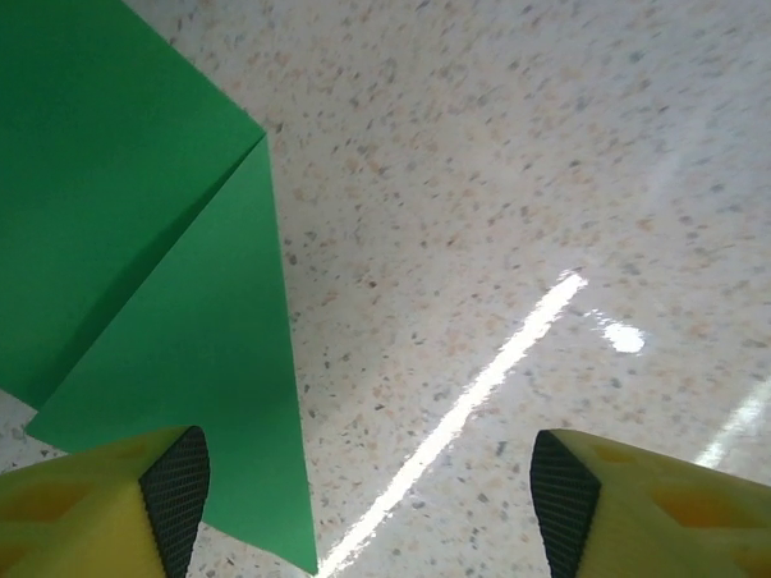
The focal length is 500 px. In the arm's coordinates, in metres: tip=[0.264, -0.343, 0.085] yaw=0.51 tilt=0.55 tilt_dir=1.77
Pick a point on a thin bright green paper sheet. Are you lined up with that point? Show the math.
Thin bright green paper sheet: at (119, 289)
Going straight down, the gripper lands at: (331, 385)
Offset right in the image ≈ -0.055 m
Offset up in the image ≈ 0.031 m
Image right, in the arm's axes = (cos(yaw), sin(yaw)) = (cos(0.51), sin(0.51)) = (0.873, 0.488)
Image up, in the arm's axes = (-sin(yaw), cos(yaw)) = (-0.488, 0.873)
Move = offset right × image right + offset up × image up = -0.055 × (0.873, 0.488) + 0.031 × (-0.488, 0.873) = (-0.063, 0.000) m
Goal = tip + move = (0.264, -0.343) + (-0.063, 0.000) = (0.201, -0.343) m
Distance to move = √((-0.063)² + 0.000²) = 0.063 m
Lined up (within 0.02 m)? 0.063 ≥ 0.02, so no
